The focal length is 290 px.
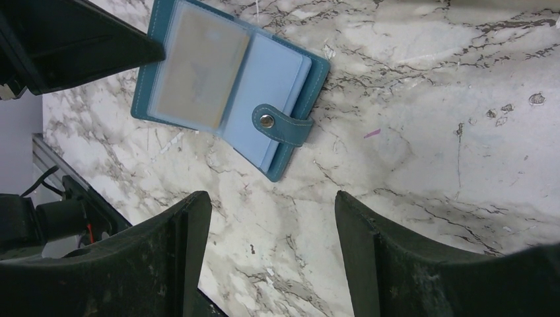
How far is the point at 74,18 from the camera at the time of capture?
0.179 metres

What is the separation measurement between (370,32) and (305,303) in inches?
8.44

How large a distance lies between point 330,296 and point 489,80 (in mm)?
182

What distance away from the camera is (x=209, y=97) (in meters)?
0.241

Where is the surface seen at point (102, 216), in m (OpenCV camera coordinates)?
(-0.282, 0.088, 0.447)

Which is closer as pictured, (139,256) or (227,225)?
(139,256)

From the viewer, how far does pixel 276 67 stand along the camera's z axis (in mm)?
214

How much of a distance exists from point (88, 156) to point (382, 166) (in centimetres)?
47.9

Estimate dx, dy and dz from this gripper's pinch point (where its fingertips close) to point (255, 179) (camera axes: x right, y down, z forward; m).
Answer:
(-0.018, -0.001, 0.108)

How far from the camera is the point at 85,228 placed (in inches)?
18.65

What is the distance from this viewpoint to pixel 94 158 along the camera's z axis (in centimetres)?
45.8

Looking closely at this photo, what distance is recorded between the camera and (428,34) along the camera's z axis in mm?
165

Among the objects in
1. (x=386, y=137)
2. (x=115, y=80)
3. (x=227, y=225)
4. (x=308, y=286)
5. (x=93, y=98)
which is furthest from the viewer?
(x=93, y=98)

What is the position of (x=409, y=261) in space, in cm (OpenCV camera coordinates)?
(2.8, 2.2, 6.1)

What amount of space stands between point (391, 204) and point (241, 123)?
0.135 meters

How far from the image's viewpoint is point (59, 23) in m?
0.177

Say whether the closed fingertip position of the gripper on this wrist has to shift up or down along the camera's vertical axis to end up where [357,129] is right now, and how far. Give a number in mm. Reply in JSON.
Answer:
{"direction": "up", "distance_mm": 40}

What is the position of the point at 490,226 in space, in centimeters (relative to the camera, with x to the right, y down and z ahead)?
(11.6, 3.7, 15.8)

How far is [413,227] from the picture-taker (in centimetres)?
18.3

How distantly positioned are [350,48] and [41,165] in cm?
72.7

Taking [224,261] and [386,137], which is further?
[224,261]

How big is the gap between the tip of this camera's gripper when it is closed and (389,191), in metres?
0.086

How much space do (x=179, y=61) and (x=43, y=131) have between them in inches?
21.95

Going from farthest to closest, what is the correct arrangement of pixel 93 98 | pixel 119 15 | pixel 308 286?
pixel 93 98 → pixel 119 15 → pixel 308 286

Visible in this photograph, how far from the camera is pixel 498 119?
0.494 feet

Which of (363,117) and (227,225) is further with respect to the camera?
(227,225)

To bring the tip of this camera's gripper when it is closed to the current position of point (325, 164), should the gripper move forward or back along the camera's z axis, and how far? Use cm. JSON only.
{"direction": "forward", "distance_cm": 6.5}
